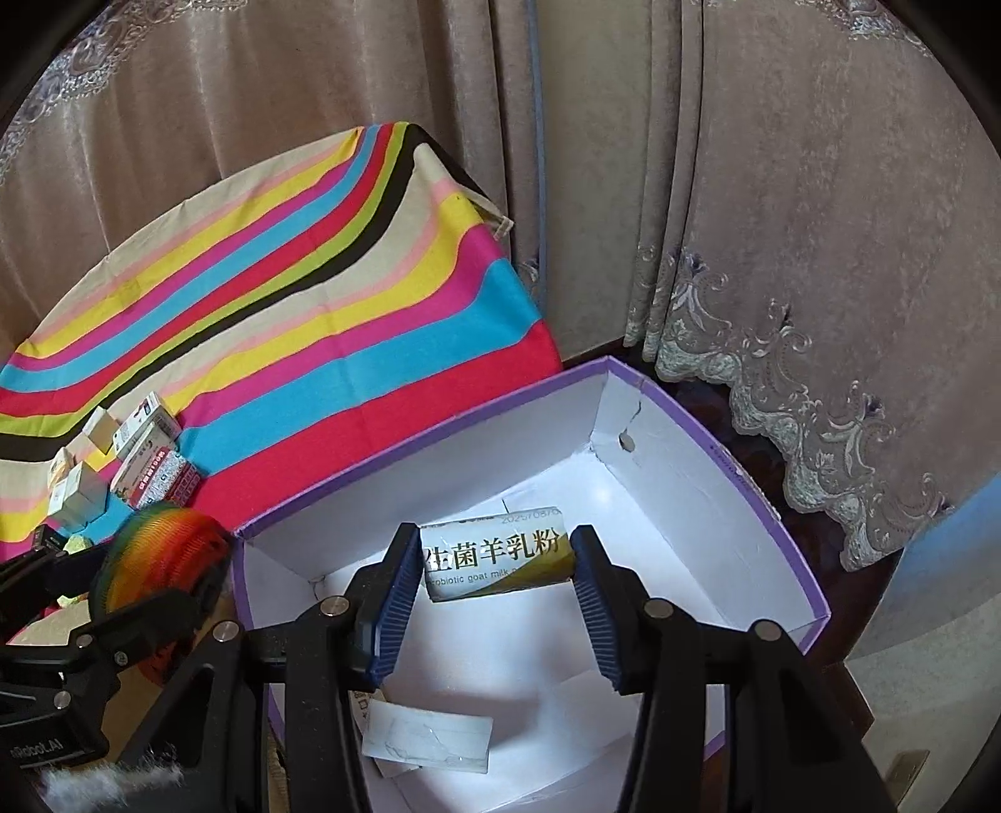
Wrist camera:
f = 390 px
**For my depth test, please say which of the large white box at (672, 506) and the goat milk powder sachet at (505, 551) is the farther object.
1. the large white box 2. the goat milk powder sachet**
1

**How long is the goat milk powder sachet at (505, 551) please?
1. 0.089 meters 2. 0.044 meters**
2

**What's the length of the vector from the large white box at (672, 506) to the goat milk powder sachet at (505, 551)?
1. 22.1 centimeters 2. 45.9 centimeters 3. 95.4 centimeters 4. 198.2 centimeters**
1

